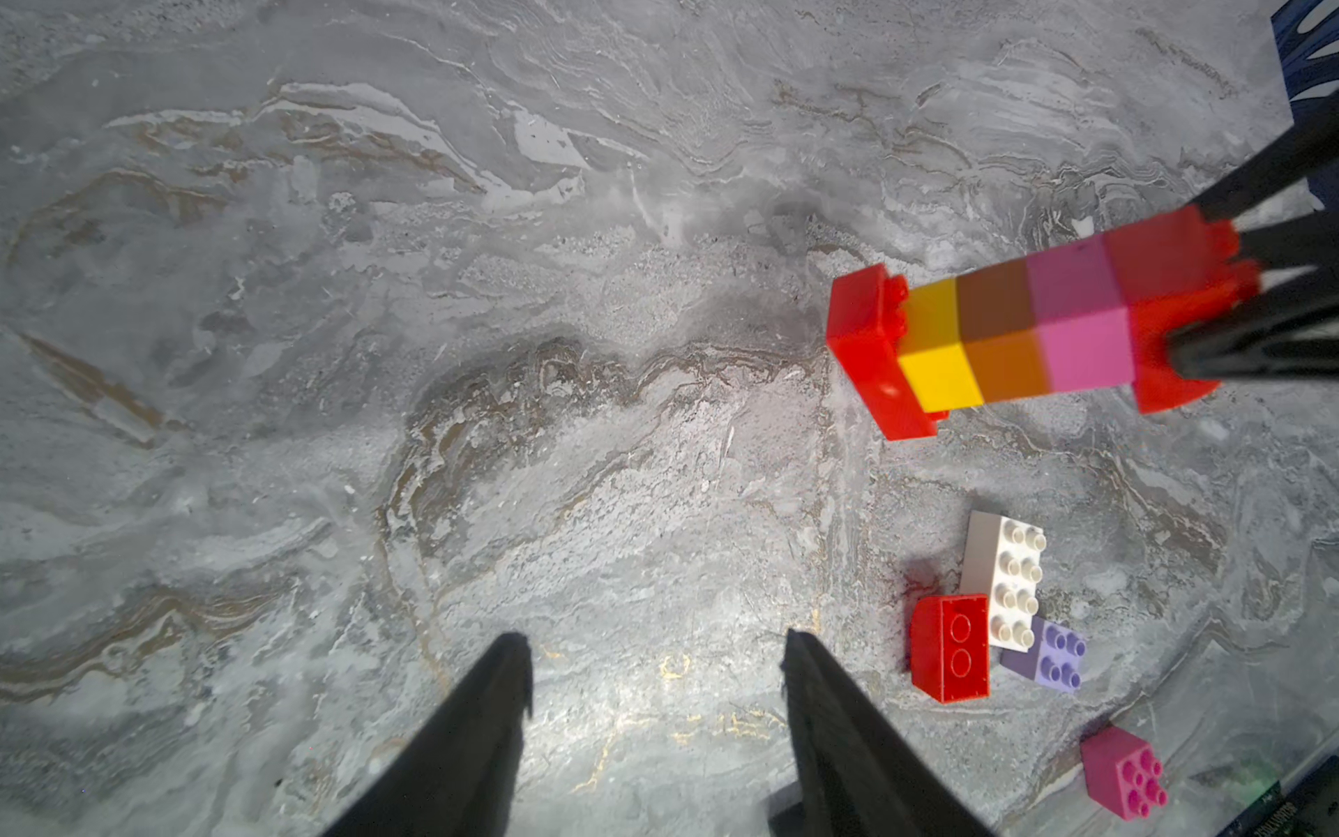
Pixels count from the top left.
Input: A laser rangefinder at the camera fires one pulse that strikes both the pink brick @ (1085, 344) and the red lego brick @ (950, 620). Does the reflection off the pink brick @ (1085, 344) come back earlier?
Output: Yes
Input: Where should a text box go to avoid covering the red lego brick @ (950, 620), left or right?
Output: Left
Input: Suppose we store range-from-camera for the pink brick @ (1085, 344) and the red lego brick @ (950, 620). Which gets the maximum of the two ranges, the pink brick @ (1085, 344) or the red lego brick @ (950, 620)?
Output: The red lego brick
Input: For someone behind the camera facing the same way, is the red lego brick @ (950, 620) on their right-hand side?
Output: Yes
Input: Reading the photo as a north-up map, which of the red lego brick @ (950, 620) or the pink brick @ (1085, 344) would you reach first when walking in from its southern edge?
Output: The red lego brick
